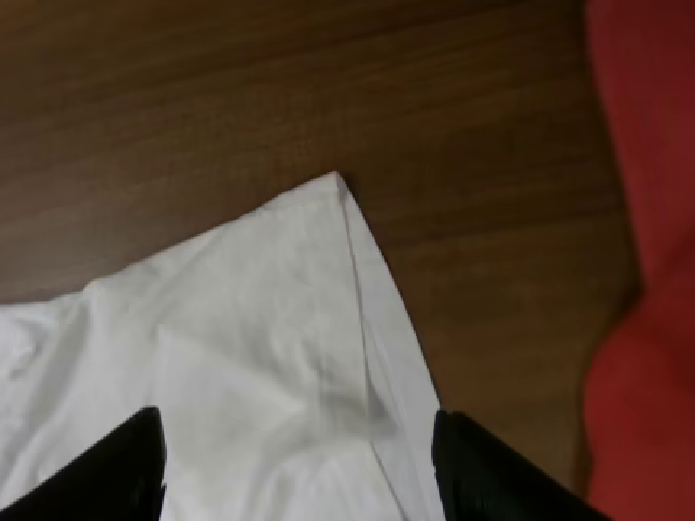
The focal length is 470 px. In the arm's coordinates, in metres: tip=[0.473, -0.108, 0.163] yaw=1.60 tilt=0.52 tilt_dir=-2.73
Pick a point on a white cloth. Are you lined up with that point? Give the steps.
White cloth: pixel (245, 333)
Going straight down, the gripper lands at: (375, 339)
Offset right in the picture: about -0.076 m
Offset up in the picture: about 0.000 m
Picture right, in the arm's axes = (cos(yaw), sin(yaw)) = (cos(1.60), sin(1.60)) = (-0.029, 1.000)
Picture up, in the arm's axes = (-sin(yaw), cos(yaw)) = (-1.000, -0.029)
Move = offset right * picture right + offset up * picture up = -0.076 * (-0.029, 1.000) + 0.000 * (-1.000, -0.029) = (0.002, -0.076) m
Goal = tip + move = (0.473, -0.108) + (0.002, -0.076) = (0.475, -0.184) m
Length of the move = sqrt(0.002^2 + (-0.076)^2) = 0.076 m
Lined up (within 0.02 m)? 0.076 >= 0.02, so no
